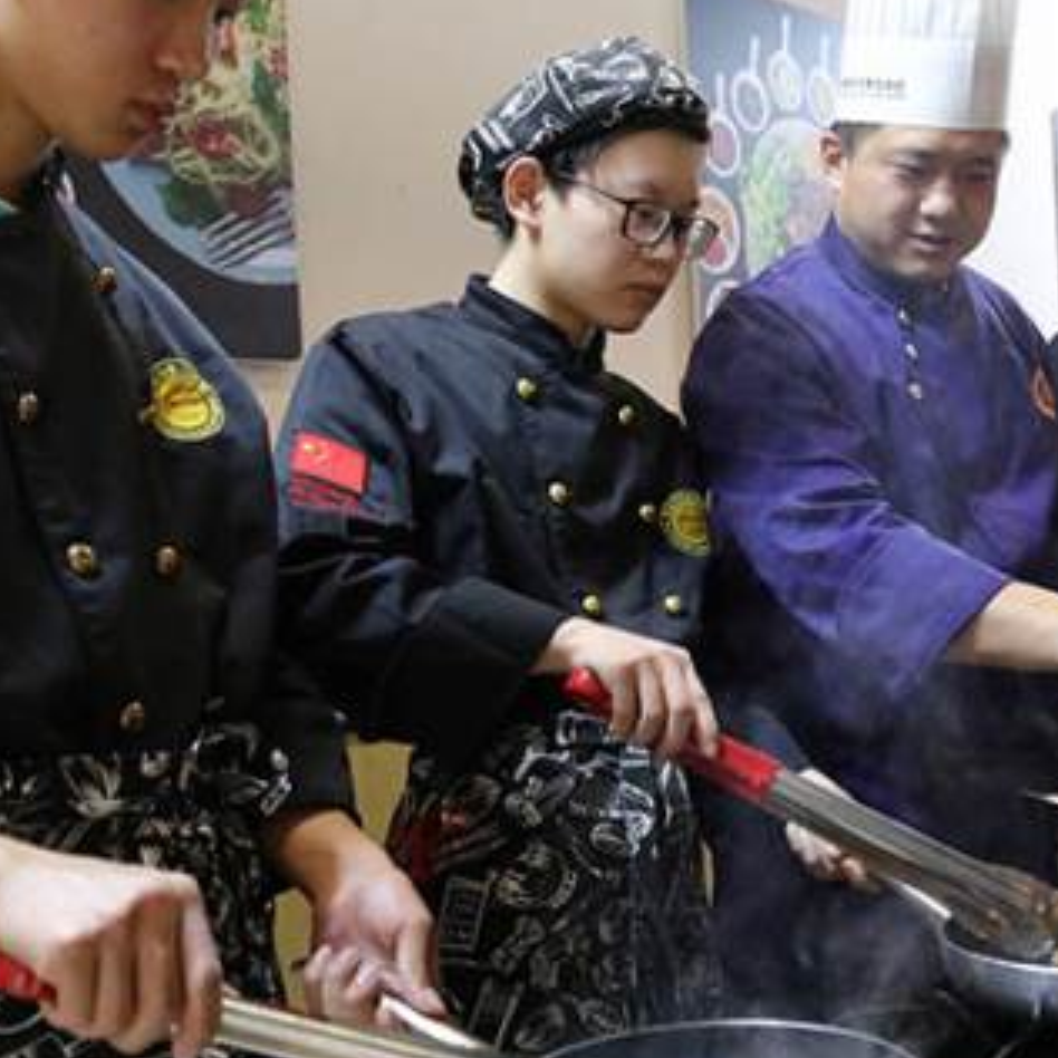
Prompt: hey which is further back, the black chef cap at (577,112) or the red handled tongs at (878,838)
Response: The black chef cap.

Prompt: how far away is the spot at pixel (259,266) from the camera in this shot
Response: 2.02m.

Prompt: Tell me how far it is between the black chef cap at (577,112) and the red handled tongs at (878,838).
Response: 0.63m.

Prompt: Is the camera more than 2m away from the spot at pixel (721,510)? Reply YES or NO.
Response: NO.

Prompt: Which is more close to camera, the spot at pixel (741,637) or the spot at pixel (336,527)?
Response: The spot at pixel (336,527).

